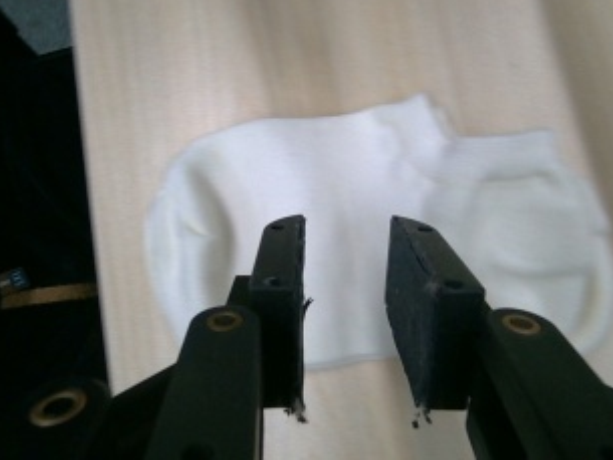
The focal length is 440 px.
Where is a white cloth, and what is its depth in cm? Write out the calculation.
Pixel: (360, 167)
Edge pixels: (370, 110), (385, 356)
Apparent span = sqrt((385 - 370)^2 + (356 - 110)^2) = 246 px
Actual span ≈ 8.9 cm
Depth = focal length * actual span / apparent span = 440 * 8.9 / 246 = 15.9 cm
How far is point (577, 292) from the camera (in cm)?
14.3
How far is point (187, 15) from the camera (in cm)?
18.3
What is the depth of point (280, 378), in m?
0.076
